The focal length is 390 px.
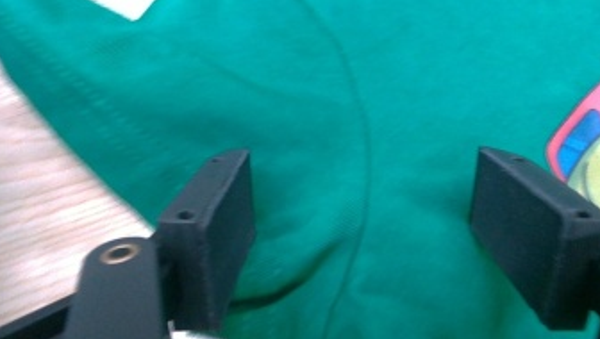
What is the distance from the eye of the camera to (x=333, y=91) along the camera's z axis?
0.121 m

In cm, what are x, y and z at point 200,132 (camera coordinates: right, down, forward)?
(-2.7, -1.0, 10.8)

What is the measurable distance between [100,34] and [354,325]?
116mm

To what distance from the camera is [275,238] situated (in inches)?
3.82

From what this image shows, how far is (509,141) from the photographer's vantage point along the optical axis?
0.107m

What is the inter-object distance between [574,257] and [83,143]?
12.2 cm

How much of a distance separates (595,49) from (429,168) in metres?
0.074

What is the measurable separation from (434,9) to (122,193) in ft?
0.391

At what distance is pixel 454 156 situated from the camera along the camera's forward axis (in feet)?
0.355

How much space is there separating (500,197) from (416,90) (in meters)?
0.049

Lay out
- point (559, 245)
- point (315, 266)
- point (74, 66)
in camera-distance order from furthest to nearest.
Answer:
point (74, 66) > point (315, 266) > point (559, 245)

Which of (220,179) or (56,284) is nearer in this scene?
(220,179)

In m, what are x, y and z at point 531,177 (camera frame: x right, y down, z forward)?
(0.046, 0.002, 0.075)

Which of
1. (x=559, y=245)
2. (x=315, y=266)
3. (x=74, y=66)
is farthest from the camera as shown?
(x=74, y=66)

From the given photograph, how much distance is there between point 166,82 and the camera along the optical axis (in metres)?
0.117

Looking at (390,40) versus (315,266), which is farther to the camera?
(390,40)

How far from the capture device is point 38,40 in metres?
0.123

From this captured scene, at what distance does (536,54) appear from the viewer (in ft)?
0.399

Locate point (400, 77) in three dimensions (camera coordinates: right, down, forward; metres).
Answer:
(0.033, -0.030, 0.123)

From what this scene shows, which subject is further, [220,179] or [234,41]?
[234,41]

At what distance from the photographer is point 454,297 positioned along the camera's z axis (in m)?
0.090

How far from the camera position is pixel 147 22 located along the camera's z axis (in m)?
0.133

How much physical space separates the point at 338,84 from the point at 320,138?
22 millimetres
